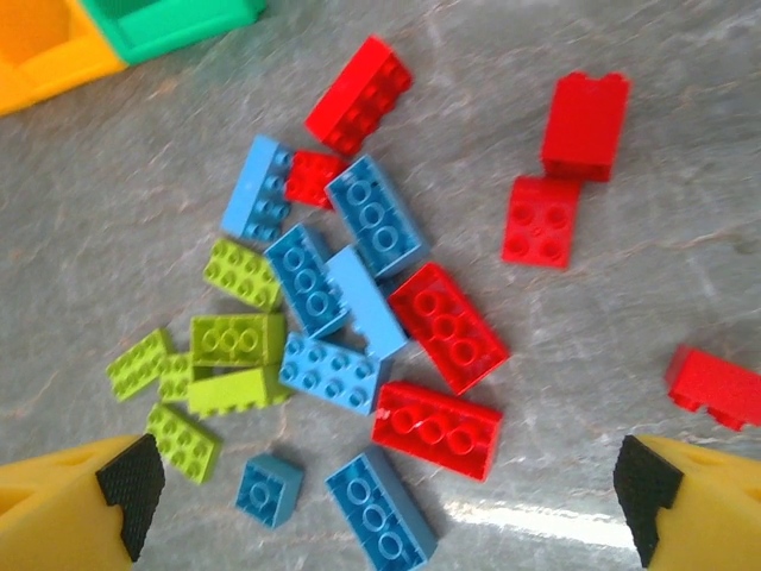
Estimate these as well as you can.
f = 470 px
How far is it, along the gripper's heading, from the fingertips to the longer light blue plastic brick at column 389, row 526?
10.0 centimetres forward.

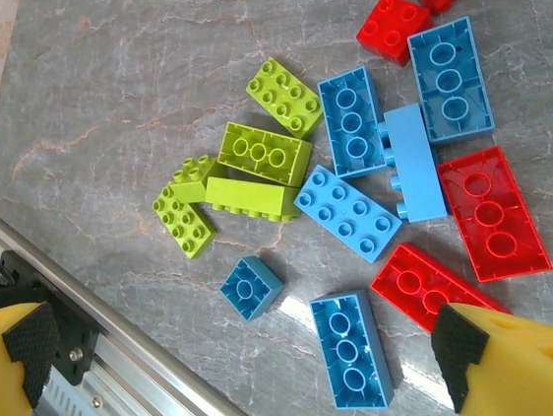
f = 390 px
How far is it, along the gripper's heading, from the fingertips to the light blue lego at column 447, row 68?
15.2 centimetres forward.

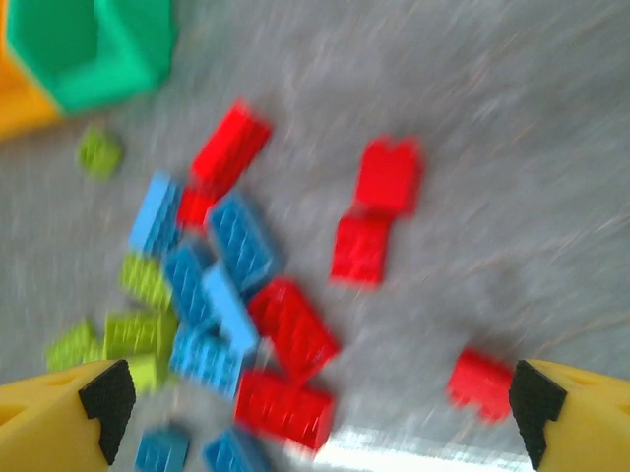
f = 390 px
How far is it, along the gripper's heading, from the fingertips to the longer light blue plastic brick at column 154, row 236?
20.7 centimetres forward.

